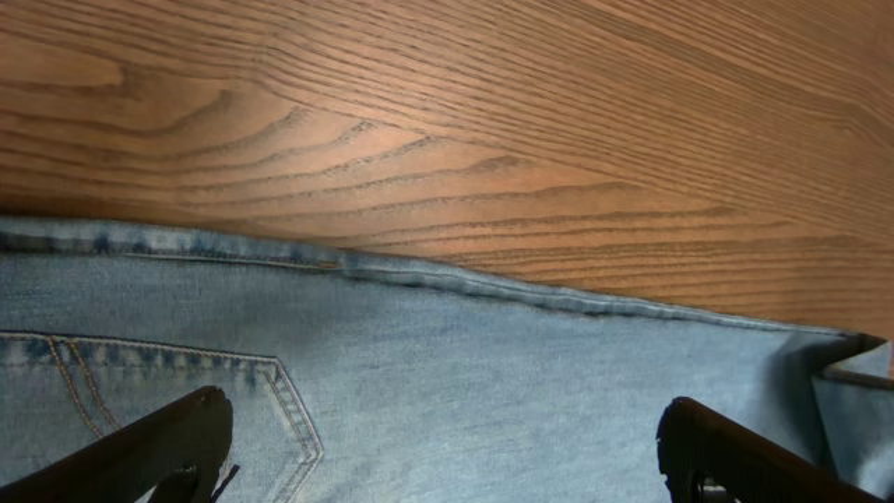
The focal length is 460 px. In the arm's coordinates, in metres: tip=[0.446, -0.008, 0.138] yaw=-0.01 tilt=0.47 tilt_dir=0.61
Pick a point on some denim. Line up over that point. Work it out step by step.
Denim: at (429, 382)
Where the gripper would land: (334, 268)
Error right in the image: about 0.052 m
Error up in the image: about -0.070 m
Image right, in the arm's axes = (cos(yaw), sin(yaw)) = (cos(-0.01), sin(-0.01)) = (1.000, -0.010)
Image up, in the arm's axes = (-sin(yaw), cos(yaw)) = (0.010, 1.000)
Move = error right * image right + error up * image up = 0.052 * (1.000, -0.010) + (-0.070) * (0.010, 1.000) = (0.051, -0.071) m
New position = tip + move = (0.446, -0.008) + (0.051, -0.071) = (0.497, -0.079) m
Distance to move = sqrt(0.051^2 + (-0.071)^2) = 0.087 m
Already lined up (within 0.02 m)? 0.087 >= 0.02, so no
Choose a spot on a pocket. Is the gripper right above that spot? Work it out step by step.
Pocket: at (85, 383)
Where the gripper would land: (334, 268)
Error right in the image: about -0.109 m
Error up in the image: about -0.044 m
Image right, in the arm's axes = (cos(yaw), sin(yaw)) = (cos(-0.01), sin(-0.01)) = (1.000, -0.010)
Image up, in the arm's axes = (-sin(yaw), cos(yaw)) = (0.010, 1.000)
Move = error right * image right + error up * image up = -0.109 * (1.000, -0.010) + (-0.044) * (0.010, 1.000) = (-0.109, -0.043) m
New position = tip + move = (0.446, -0.008) + (-0.109, -0.043) = (0.337, -0.051) m
Distance to move = sqrt((-0.109)^2 + (-0.043)^2) = 0.117 m
Lined up (within 0.02 m)? 0.117 >= 0.02, so no
